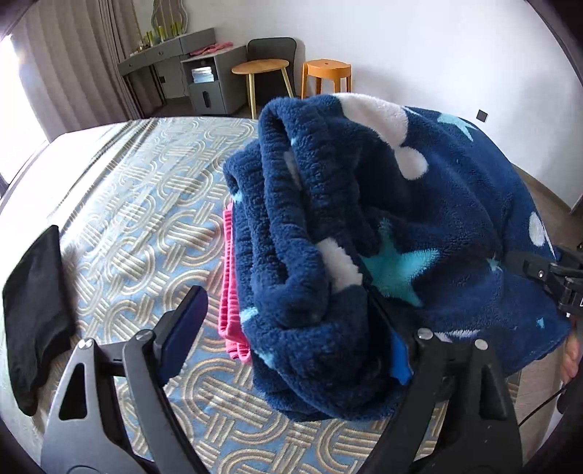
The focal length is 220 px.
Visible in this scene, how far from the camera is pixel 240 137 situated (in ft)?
0.985

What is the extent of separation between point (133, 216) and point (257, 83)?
1642 millimetres

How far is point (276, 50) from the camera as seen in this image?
1.193 meters

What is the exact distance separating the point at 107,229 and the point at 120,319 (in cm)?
15.1

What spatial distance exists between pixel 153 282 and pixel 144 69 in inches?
99.57

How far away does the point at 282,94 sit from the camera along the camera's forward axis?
4.753 ft

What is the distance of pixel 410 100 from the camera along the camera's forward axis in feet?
3.828

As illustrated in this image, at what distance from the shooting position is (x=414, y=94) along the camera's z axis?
1.117 m

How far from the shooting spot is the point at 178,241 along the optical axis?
0.224 meters

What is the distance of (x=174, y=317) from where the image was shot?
80 mm

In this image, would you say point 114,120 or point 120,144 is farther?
point 114,120

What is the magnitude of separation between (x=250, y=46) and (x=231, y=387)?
1884 mm

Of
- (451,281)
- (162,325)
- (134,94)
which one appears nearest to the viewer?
(162,325)

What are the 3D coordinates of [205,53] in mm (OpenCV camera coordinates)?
(-563, -1308, 1123)

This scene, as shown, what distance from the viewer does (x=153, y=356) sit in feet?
0.200

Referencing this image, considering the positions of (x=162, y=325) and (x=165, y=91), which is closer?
(x=162, y=325)

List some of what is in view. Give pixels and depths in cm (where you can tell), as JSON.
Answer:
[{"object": "blue-and-gold woven-pattern bed cover", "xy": [139, 204], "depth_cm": 26.8}, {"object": "folded pink ribbed garment", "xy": [229, 310]}, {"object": "flat black folded cloth", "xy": [35, 317]}]

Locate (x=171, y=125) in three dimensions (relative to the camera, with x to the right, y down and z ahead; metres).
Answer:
(-0.224, -0.219, 0.364)
